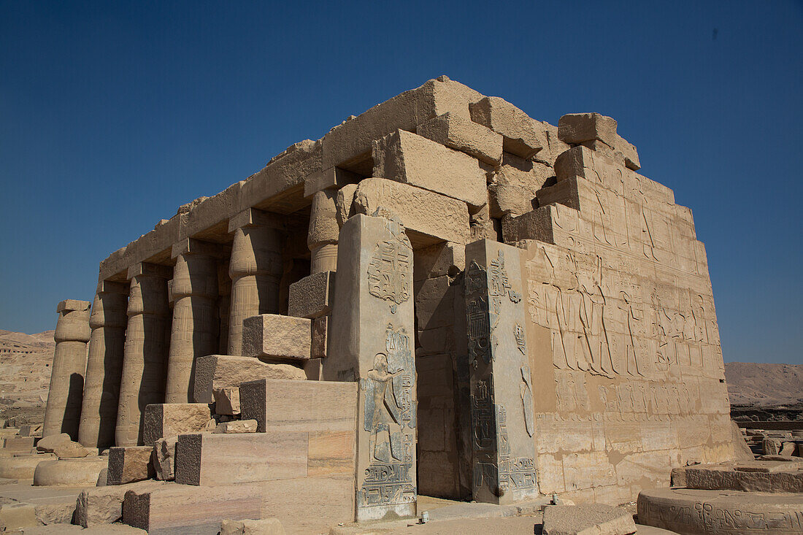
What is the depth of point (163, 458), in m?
4.461
